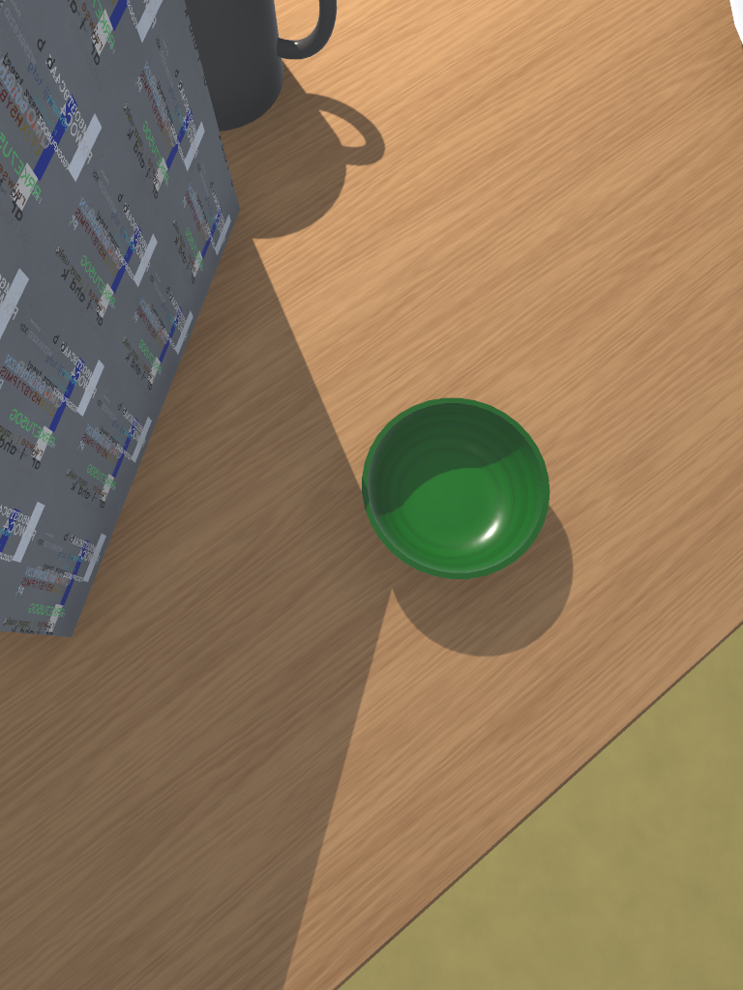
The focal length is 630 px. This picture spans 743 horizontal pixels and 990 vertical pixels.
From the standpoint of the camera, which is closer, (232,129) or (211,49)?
(211,49)

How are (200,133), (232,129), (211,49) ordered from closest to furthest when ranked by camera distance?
(200,133) < (211,49) < (232,129)

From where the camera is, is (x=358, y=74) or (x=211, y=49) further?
(x=358, y=74)

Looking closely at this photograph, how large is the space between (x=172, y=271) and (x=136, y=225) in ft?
0.148

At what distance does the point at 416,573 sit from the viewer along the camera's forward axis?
0.330m

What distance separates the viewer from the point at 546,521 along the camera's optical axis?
13.33 inches

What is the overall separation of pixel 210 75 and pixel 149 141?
0.436ft

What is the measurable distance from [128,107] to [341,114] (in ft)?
0.655

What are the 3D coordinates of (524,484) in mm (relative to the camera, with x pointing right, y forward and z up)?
(79, 328, 5)

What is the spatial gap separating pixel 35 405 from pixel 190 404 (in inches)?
4.66

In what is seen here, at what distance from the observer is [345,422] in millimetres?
351

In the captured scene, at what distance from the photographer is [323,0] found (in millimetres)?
352

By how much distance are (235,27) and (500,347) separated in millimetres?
225

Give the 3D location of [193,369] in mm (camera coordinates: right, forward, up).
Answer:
(-101, 357, 71)

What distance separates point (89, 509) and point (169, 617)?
67 millimetres

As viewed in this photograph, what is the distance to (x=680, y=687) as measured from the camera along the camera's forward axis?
0.972 m

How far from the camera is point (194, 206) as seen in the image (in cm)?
32.3

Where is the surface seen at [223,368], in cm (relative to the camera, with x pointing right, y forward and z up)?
(-8.3, 35.8, 7.1)

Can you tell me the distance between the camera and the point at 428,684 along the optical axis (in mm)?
316

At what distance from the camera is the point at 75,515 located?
289mm

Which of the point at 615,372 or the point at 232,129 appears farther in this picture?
the point at 232,129

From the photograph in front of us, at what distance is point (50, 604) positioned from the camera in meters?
0.289

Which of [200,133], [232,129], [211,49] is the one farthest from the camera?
[232,129]
